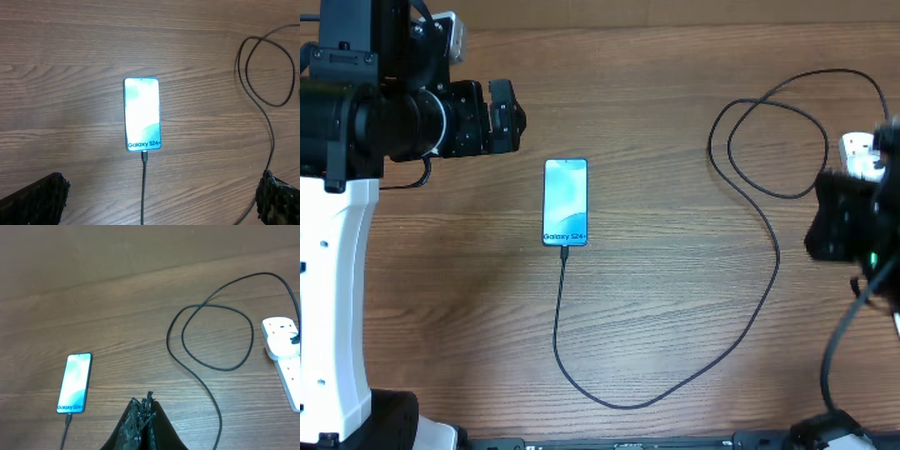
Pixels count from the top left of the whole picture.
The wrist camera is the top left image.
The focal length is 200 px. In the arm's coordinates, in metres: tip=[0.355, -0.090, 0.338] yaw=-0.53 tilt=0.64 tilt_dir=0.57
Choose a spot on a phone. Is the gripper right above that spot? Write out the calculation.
Phone: pixel (143, 113)
Going straight down, the gripper lands at: (110, 144)
Offset right in the image ≈ 0.068 m
Offset up in the image ≈ 0.066 m
Image right, in the arm's axes = (cos(yaw), sin(yaw)) = (cos(-0.53), sin(-0.53)) = (0.863, -0.506)
Image up, in the arm's axes = (-sin(yaw), cos(yaw)) = (0.506, 0.863)
Move = offset right × image right + offset up × image up = 0.068 × (0.863, -0.506) + 0.066 × (0.506, 0.863) = (0.092, 0.023) m
Target = tip + move = (0.355, -0.090) + (0.092, 0.023) = (0.447, -0.067) m
Length of the move = √(0.092² + 0.023²) = 0.095 m
Lined up (within 0.02 m)? 0.095 ≥ 0.02, so no
